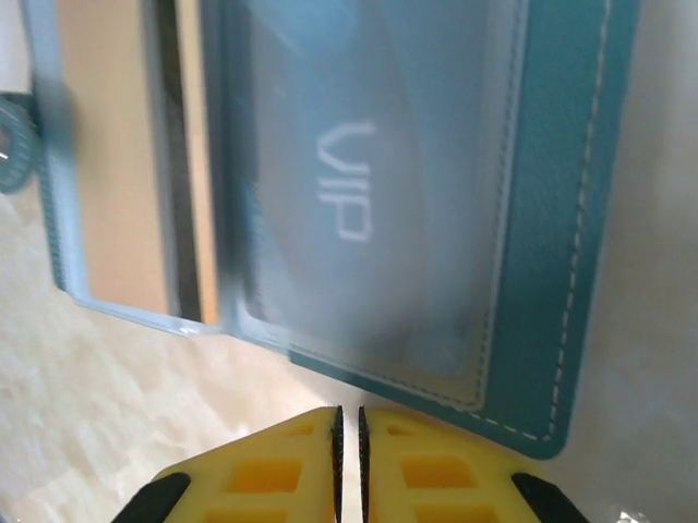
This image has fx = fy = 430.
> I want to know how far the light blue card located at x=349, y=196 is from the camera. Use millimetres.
Around 79mm.
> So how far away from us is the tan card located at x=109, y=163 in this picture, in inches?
4.2in or so.
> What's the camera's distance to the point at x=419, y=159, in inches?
Estimated at 2.8in.
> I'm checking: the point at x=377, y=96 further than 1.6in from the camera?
Yes
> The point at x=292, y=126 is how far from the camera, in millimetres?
Roughly 83mm.
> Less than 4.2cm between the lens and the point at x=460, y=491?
No
